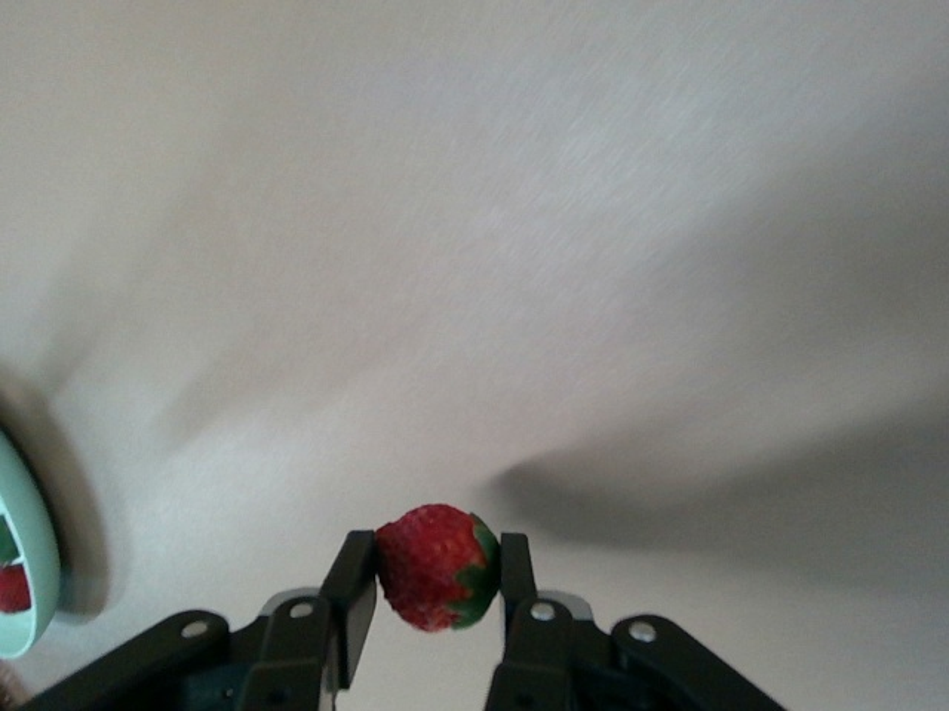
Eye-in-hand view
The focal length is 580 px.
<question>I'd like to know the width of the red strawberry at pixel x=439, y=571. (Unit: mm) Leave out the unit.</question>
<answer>31</answer>
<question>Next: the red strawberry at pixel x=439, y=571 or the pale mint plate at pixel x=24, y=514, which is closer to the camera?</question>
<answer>red strawberry</answer>
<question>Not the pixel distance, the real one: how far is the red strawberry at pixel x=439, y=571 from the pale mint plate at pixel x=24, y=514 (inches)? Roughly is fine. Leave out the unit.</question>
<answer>12</answer>
